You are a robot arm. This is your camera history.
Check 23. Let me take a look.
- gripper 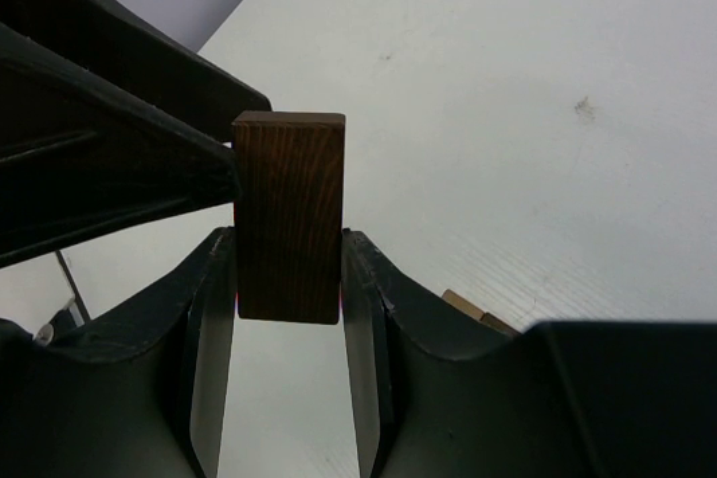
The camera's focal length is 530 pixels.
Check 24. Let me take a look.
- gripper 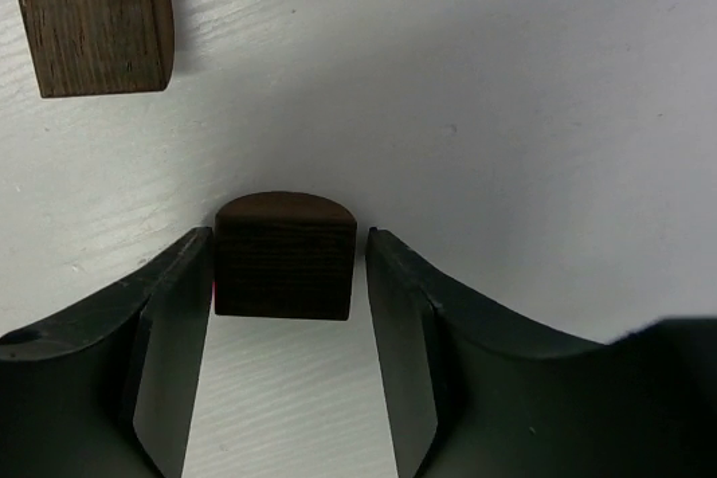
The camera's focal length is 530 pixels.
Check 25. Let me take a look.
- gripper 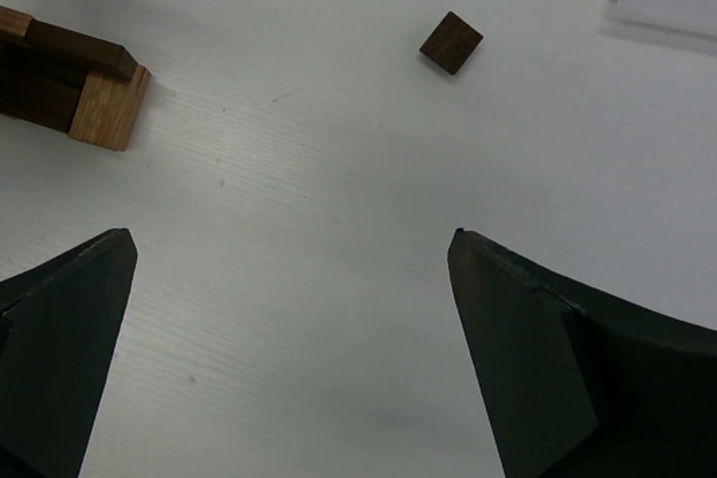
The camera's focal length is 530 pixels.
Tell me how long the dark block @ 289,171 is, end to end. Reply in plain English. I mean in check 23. Somewhere around 2.4 inches.
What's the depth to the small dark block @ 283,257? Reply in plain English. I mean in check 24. About 5.2 inches from the camera.
